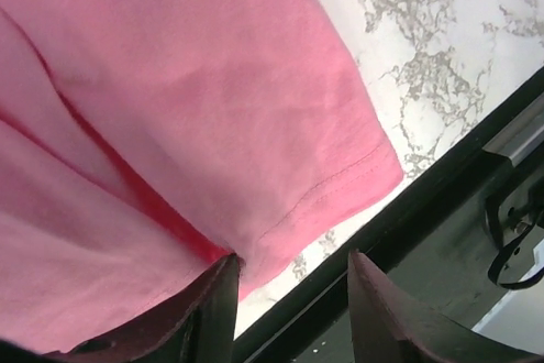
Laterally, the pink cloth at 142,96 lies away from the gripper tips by 43mm to the left.
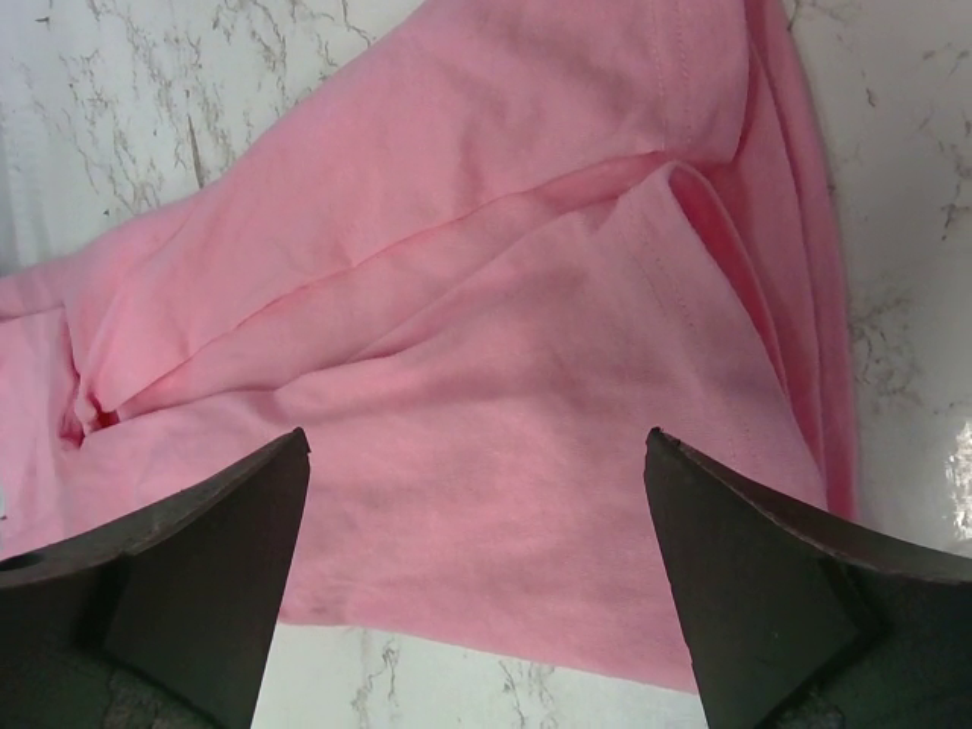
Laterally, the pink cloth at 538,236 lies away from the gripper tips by 20mm to the right.
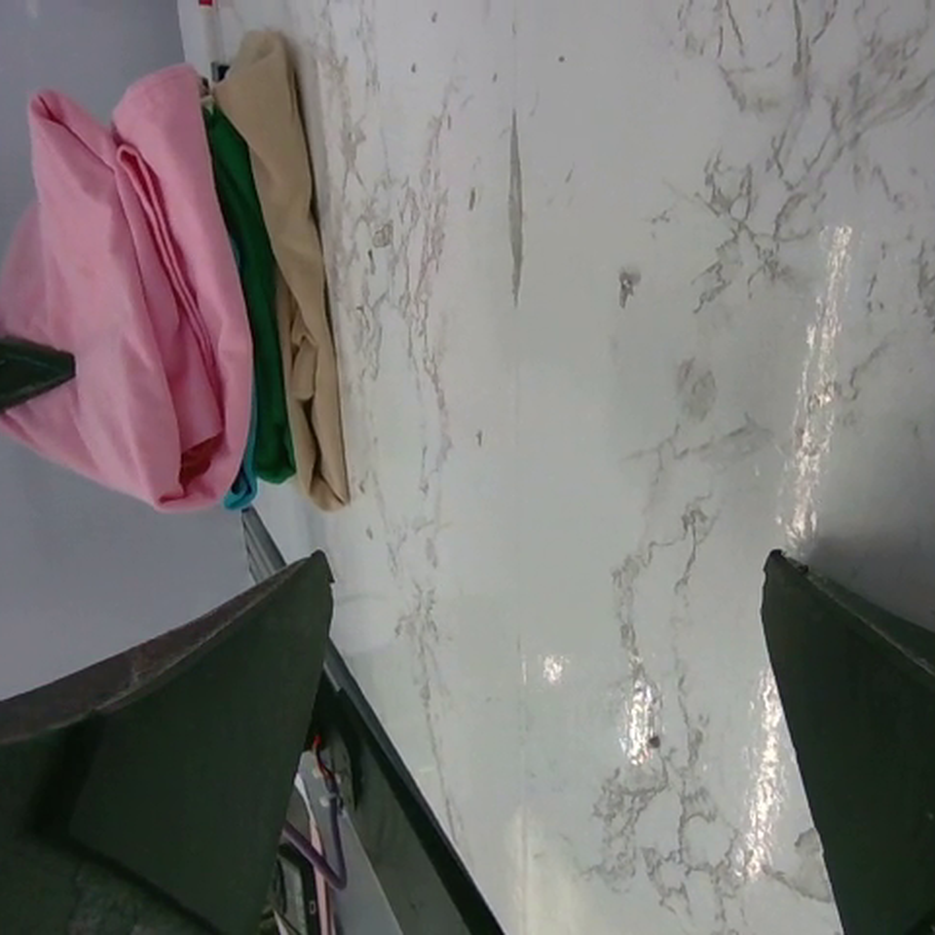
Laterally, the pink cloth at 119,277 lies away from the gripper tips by 213mm to the left.
